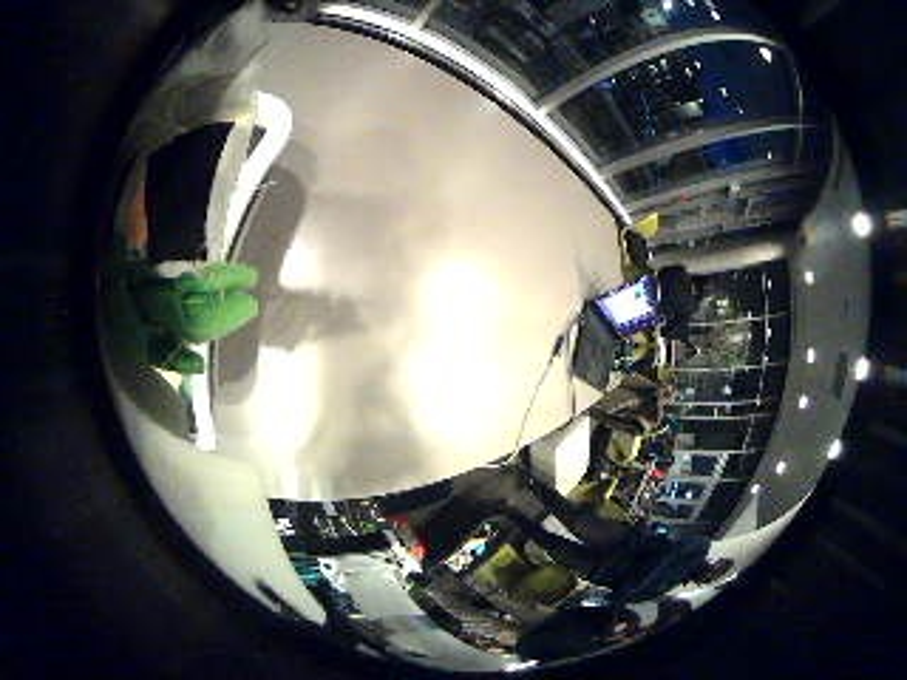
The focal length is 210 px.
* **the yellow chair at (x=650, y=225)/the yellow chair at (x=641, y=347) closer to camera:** yellow chair at (x=650, y=225)
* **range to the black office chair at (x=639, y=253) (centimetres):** 194.8
